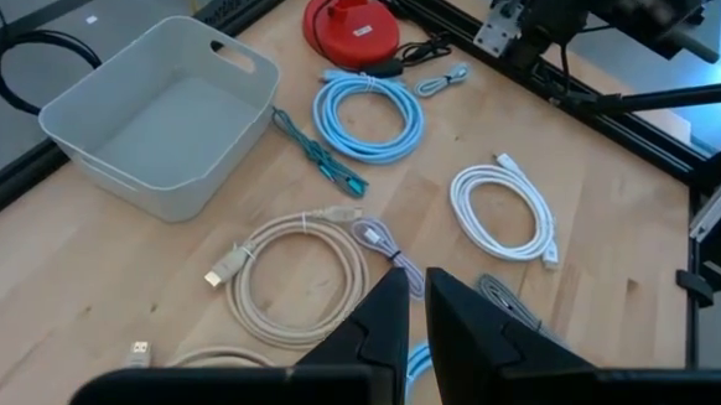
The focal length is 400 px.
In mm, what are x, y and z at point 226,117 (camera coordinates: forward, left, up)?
(490, 161, 102)

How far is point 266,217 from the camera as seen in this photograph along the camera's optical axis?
17.41 inches

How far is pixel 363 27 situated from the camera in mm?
603

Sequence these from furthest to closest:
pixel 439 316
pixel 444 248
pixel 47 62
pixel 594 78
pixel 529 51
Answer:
pixel 47 62, pixel 594 78, pixel 529 51, pixel 444 248, pixel 439 316

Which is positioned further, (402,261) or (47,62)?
(47,62)

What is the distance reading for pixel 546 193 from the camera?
0.563 meters

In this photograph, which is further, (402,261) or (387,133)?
(387,133)

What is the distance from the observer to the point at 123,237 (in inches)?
15.59

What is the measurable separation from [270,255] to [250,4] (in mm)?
384

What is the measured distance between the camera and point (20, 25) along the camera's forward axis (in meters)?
1.502

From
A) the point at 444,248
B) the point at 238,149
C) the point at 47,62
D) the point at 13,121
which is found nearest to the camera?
the point at 238,149

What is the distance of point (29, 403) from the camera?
1.041 feet

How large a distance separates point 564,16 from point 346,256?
47.1 centimetres

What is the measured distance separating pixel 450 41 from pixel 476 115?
0.152 m

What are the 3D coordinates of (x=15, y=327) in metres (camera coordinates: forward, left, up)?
(0.340, 0.286, -0.104)

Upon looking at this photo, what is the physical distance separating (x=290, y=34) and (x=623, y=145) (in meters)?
0.572

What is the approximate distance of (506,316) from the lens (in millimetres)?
75

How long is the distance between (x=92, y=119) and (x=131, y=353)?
0.742 feet

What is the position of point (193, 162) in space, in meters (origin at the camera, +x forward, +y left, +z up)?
(0.451, 0.183, 0.044)

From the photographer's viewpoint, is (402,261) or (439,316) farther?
(402,261)

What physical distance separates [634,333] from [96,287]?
60.0cm

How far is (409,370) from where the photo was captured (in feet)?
1.252

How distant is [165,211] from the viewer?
39.6 centimetres
